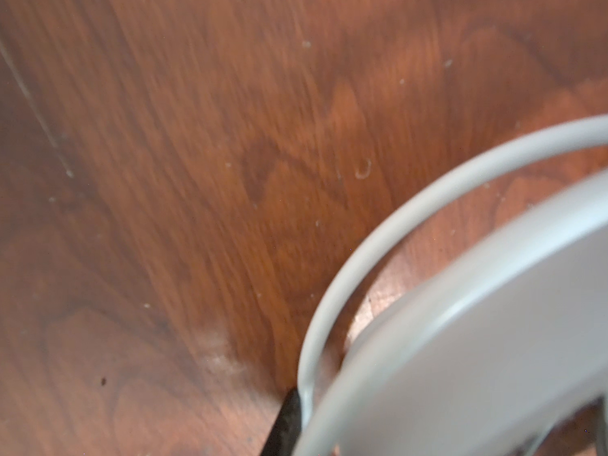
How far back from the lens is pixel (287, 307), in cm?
approx. 8.6 cm
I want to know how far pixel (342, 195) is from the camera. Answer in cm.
approx. 7.7 cm
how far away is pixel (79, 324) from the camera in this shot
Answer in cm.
approx. 8.2 cm
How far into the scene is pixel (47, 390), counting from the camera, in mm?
approx. 87 mm
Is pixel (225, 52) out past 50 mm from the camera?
yes
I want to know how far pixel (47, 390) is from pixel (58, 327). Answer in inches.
approx. 0.9 in
